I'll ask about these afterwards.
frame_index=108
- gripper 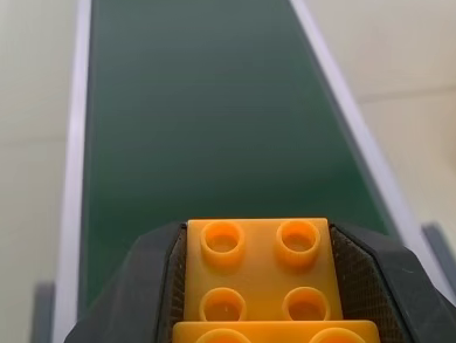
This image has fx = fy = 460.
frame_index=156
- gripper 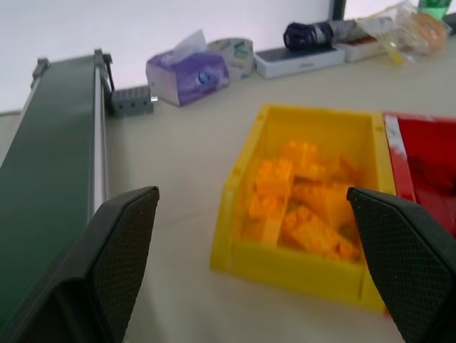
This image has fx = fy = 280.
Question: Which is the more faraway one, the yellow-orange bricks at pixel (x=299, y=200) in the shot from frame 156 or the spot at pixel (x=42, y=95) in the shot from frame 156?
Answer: The spot at pixel (x=42, y=95) in the shot from frame 156

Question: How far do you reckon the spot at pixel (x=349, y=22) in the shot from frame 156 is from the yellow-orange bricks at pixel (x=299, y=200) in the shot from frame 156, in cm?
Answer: 53.5 centimeters

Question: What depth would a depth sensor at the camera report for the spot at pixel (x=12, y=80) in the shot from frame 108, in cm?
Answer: 29.9 centimeters

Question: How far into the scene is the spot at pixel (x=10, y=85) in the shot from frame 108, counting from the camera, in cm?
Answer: 29.6 centimeters

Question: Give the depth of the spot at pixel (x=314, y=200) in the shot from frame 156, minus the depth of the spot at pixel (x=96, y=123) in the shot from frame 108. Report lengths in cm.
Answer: 9.0 centimeters

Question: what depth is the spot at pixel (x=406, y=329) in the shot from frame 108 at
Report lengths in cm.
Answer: 6.3 centimeters

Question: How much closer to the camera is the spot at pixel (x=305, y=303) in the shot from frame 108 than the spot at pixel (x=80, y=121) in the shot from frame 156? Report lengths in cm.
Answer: 23.3 centimeters

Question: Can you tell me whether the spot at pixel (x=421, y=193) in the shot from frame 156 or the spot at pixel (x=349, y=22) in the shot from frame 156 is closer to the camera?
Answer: The spot at pixel (x=421, y=193) in the shot from frame 156

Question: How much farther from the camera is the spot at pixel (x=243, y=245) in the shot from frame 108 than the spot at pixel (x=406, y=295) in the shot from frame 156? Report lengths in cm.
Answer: 2.4 centimeters

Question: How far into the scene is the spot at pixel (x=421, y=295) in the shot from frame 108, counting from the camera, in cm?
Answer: 6.8 centimeters

